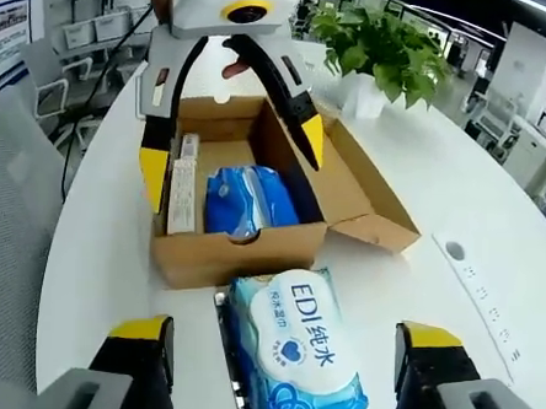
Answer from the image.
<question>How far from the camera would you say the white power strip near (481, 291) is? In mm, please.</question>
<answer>about 291 mm</answer>
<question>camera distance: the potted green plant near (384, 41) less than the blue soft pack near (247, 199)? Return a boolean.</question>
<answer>false</answer>
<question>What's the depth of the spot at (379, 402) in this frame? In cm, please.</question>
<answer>about 18.8 cm</answer>
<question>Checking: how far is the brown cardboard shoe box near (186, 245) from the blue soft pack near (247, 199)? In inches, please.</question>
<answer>about 3.7 in</answer>
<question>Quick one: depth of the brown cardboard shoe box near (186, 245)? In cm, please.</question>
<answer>about 20.5 cm</answer>
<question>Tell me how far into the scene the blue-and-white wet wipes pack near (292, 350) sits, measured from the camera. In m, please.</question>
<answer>about 0.166 m</answer>
